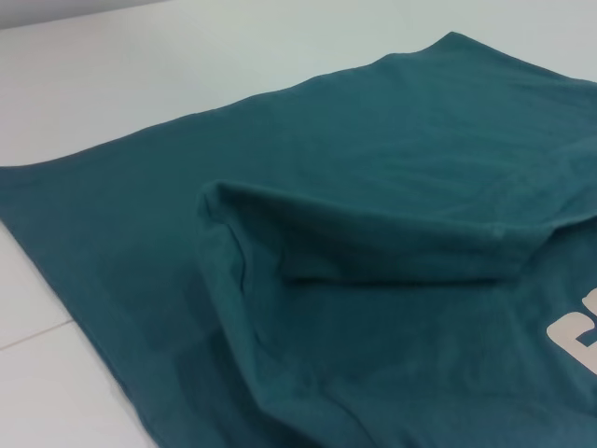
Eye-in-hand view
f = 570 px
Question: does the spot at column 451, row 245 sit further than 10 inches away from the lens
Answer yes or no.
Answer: yes

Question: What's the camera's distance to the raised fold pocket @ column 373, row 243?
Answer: around 30.7 centimeters

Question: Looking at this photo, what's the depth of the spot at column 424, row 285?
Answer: around 32.7 centimeters

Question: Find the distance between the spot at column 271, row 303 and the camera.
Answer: around 31.4 centimeters

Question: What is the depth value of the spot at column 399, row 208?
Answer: around 39.2 centimeters

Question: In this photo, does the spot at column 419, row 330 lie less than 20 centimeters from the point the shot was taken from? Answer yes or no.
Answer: no

